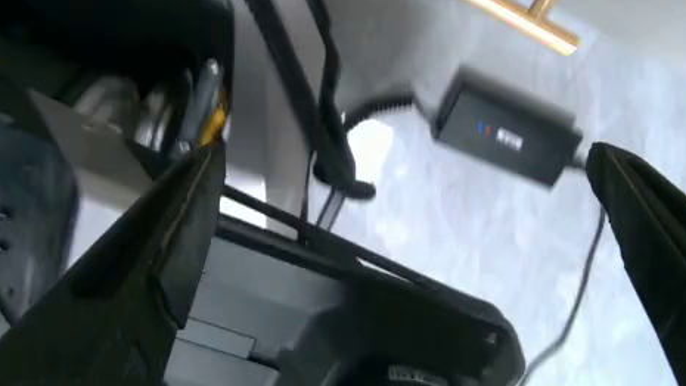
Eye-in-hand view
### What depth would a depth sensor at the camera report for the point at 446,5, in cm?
66.9 cm

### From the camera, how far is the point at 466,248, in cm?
85.6 cm

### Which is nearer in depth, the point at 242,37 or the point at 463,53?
the point at 242,37

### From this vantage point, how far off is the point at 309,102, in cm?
45.1 cm

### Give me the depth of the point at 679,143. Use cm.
74.3 cm

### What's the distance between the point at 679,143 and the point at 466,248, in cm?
38.8 cm

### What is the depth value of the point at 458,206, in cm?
80.9 cm

